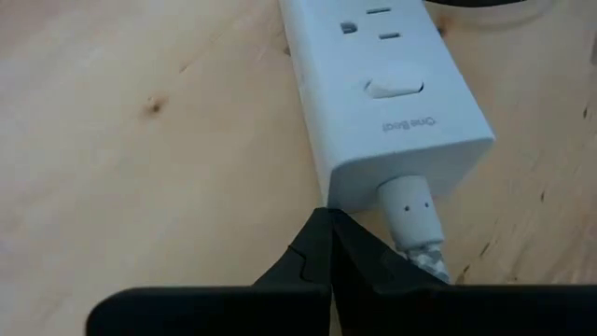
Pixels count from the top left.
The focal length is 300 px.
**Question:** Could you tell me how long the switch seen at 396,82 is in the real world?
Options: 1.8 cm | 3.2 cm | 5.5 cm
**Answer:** 1.8 cm

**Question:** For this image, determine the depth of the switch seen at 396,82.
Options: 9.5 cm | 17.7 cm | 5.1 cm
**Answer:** 9.5 cm

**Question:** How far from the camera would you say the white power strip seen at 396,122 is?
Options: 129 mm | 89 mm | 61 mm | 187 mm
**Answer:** 89 mm

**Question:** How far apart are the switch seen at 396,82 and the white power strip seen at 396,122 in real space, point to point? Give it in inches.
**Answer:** 0.6 in

